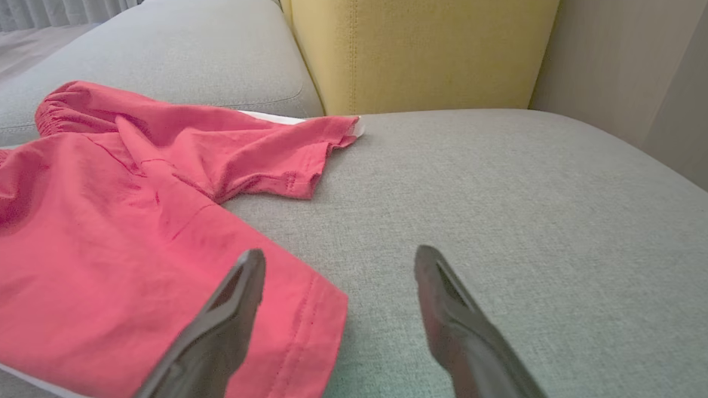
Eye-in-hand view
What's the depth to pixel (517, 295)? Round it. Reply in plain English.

I'd say 20 centimeters.

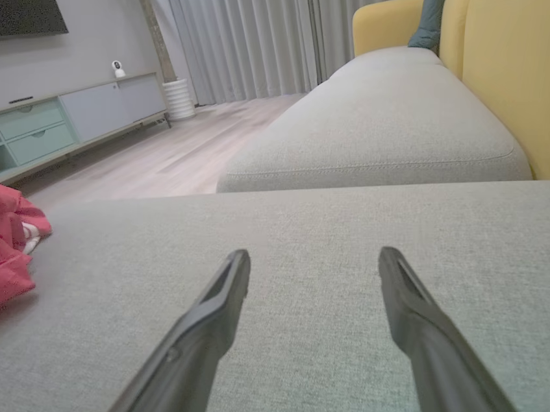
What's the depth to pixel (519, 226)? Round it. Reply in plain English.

I'd say 22 centimeters.

